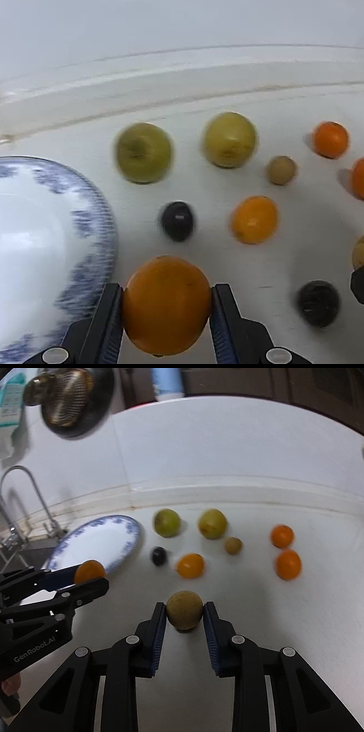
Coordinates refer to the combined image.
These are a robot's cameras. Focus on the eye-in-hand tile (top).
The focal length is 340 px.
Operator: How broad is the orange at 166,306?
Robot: 2.9 cm.
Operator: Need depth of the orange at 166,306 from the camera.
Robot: 10.2 cm.
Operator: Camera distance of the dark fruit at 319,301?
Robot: 18.0 cm.
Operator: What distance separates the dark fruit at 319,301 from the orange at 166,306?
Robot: 12.2 cm.
